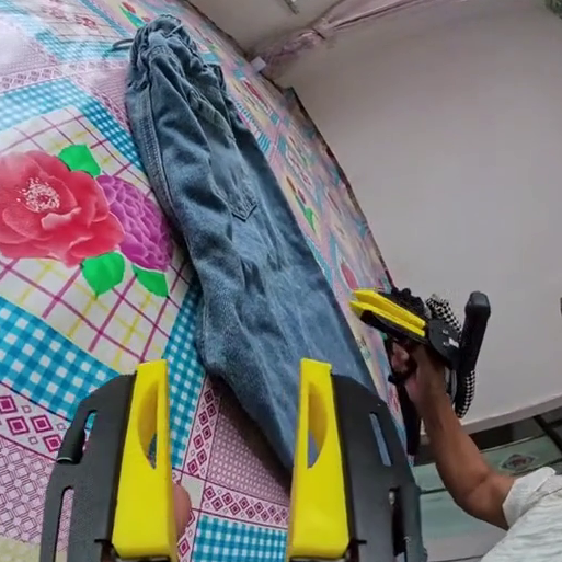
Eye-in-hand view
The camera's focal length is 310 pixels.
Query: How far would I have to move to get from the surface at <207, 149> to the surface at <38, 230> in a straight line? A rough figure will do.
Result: 20 centimetres
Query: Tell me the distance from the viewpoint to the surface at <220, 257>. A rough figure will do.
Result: 24 centimetres
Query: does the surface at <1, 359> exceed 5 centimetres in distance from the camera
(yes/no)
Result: yes
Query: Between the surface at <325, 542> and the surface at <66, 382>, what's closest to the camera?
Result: the surface at <325, 542>
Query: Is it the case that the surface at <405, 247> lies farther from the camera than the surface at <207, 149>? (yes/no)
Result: yes
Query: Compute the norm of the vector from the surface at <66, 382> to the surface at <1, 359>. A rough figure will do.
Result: 3 centimetres
